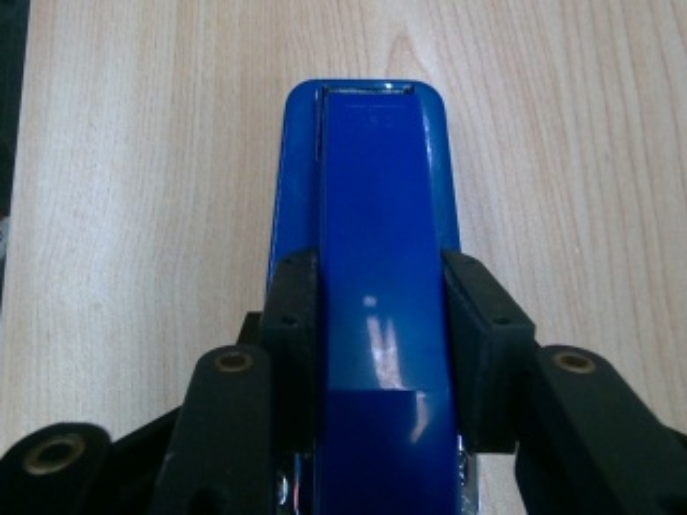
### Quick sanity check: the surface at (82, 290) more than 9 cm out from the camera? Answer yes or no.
Yes

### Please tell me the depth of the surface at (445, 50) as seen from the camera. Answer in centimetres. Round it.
15 cm or so.

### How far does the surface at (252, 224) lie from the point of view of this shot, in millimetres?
144 mm.

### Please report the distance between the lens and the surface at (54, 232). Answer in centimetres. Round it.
14 cm.

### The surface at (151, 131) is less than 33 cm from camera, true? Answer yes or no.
Yes

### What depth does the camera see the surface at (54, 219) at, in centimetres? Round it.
Estimated at 14 cm.

